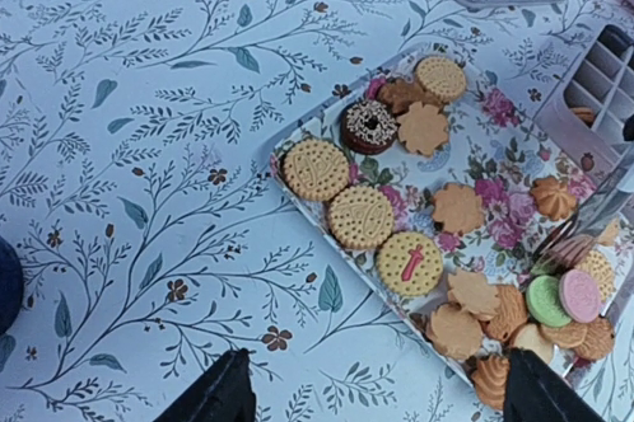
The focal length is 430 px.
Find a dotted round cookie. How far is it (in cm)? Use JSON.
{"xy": [360, 214], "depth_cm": 30.7}
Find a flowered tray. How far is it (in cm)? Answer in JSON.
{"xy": [497, 153], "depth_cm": 37.1}
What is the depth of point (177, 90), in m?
0.335
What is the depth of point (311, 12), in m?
0.407
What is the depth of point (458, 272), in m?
0.297
